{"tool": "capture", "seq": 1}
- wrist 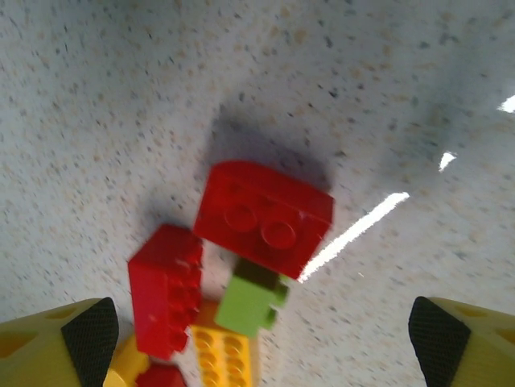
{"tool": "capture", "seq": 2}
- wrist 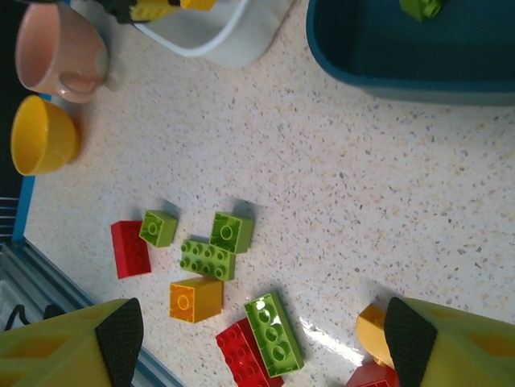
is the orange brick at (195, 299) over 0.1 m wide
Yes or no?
No.
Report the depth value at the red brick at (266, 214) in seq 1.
About 0.118 m.
